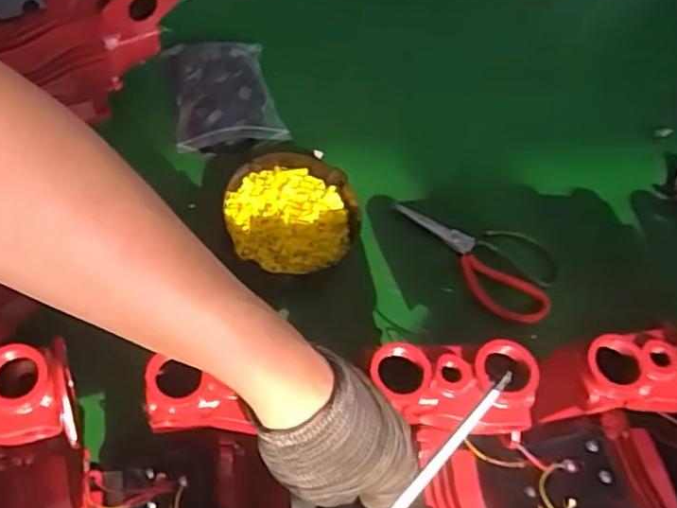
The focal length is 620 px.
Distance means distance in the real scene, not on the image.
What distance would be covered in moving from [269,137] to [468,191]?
0.255 m

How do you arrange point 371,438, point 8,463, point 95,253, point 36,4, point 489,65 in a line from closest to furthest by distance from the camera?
point 95,253 < point 371,438 < point 8,463 < point 36,4 < point 489,65

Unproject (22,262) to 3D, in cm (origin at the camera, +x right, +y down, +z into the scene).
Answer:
(-14.8, 0.4, 26.8)

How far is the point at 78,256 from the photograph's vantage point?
273 millimetres

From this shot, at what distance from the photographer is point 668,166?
2.636ft

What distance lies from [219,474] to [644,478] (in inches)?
13.05

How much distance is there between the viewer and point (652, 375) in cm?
46.9

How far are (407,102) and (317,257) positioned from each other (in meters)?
0.382

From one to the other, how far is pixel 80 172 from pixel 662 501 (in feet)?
1.656

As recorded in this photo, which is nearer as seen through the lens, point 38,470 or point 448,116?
point 38,470

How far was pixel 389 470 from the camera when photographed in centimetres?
35.3

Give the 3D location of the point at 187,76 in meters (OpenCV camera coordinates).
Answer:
(-0.177, -0.204, 0.707)

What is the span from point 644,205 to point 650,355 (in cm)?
35.9

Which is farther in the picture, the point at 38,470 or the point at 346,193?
the point at 346,193

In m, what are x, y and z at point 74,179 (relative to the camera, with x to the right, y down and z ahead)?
(-0.120, -0.034, 0.266)

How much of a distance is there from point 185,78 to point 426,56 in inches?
13.99

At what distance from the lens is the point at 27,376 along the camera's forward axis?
40.1 cm

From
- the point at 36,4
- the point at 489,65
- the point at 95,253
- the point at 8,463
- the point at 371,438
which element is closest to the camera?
the point at 95,253

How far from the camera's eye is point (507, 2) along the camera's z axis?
3.026ft

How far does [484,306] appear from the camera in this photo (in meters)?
0.693

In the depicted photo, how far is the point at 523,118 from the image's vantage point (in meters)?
0.934

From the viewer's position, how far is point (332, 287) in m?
0.666

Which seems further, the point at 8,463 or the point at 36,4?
the point at 36,4
